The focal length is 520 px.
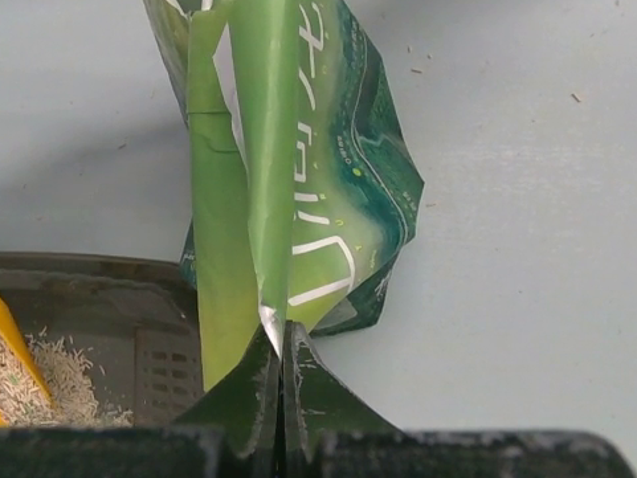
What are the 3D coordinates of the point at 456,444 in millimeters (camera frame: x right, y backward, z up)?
(10, -37, -15)

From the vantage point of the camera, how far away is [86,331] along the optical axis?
0.415 metres

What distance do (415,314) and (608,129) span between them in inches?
6.79

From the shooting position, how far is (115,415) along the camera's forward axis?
39.3 centimetres

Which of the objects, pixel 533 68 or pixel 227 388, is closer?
pixel 227 388

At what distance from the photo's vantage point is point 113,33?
46.5 centimetres

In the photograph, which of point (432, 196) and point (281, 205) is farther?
point (432, 196)

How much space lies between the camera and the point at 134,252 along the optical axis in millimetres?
424

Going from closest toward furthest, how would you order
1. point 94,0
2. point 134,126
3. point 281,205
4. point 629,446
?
point 281,205 < point 629,446 < point 134,126 < point 94,0

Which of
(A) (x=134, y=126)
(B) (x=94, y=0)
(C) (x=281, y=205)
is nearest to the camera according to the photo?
(C) (x=281, y=205)

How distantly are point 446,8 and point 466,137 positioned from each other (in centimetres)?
9.9

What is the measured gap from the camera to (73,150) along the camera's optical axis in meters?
0.458

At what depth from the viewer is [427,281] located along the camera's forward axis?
1.177 feet

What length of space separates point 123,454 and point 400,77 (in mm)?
383

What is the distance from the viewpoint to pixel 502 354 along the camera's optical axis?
338 mm

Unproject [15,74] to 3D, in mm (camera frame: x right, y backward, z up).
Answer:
(-298, -492, 161)

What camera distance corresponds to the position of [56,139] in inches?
18.30

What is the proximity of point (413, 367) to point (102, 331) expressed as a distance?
9.77 inches

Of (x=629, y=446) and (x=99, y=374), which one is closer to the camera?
(x=629, y=446)

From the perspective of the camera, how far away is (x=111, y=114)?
45.2 centimetres

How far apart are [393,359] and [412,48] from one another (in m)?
0.226

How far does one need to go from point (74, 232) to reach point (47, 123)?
11.3cm

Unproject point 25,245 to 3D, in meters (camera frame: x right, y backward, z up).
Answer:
(-0.267, -0.456, -0.006)
